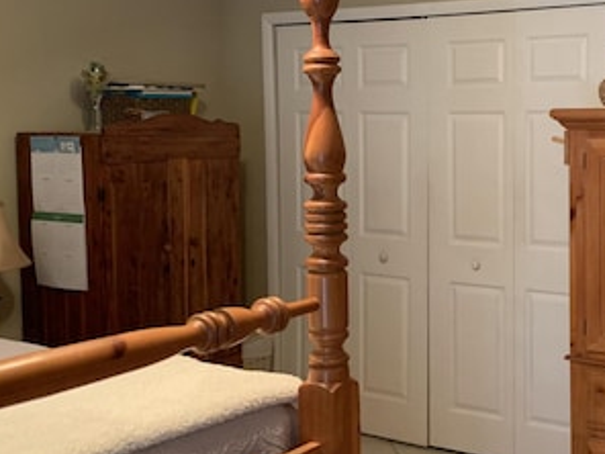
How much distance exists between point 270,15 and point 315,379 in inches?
115

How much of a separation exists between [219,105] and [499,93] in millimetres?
1460

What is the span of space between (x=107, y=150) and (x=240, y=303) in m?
0.99

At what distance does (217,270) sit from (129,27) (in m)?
1.12

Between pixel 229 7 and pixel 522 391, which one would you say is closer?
pixel 522 391

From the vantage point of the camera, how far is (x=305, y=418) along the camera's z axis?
6.25 feet

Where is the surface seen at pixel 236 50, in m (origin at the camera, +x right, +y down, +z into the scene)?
(-0.31, -0.84, 4.66)

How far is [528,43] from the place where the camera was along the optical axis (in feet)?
12.4

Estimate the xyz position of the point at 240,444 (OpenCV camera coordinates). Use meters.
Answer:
(-0.11, 0.39, 1.78)

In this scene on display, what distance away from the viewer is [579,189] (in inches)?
125

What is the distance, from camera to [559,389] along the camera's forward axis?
385cm

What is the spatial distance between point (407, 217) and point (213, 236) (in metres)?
0.84

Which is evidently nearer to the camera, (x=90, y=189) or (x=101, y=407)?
(x=101, y=407)

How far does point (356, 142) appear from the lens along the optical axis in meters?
4.34

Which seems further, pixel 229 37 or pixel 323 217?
pixel 229 37

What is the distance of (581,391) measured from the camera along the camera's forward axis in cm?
325

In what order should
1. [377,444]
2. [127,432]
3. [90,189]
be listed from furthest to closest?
[377,444] > [90,189] > [127,432]

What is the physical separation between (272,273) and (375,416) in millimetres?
834

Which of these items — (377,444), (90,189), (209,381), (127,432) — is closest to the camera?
(127,432)

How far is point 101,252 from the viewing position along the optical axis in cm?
371

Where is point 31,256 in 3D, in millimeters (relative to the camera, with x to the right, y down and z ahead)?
(-1030, 113, 3899)

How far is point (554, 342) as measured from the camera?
384 cm

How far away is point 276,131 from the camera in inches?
181
